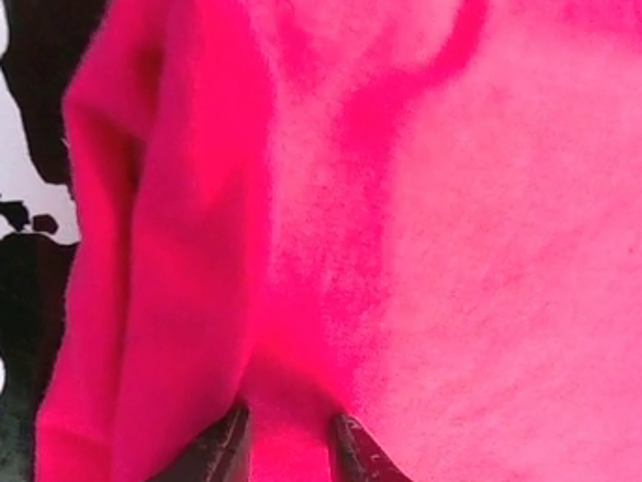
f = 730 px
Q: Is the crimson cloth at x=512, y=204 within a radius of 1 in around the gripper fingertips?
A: No.
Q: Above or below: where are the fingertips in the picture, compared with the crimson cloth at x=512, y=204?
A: Below.
